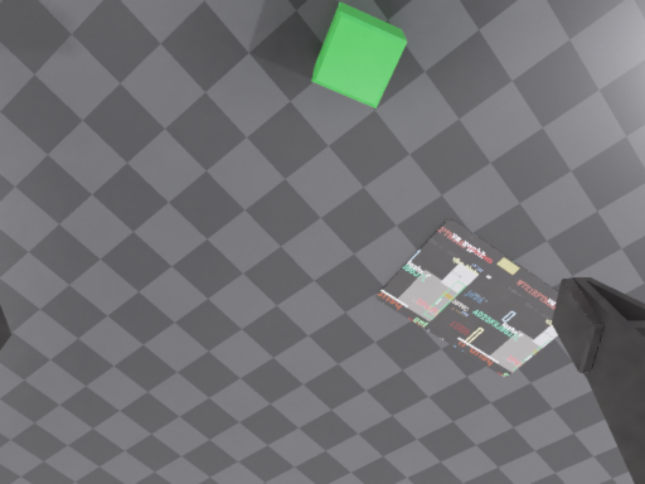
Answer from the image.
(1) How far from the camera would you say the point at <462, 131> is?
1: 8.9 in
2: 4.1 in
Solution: 1
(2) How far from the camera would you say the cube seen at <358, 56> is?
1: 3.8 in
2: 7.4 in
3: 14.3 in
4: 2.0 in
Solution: 2
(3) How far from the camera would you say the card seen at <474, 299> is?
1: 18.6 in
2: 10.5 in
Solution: 2
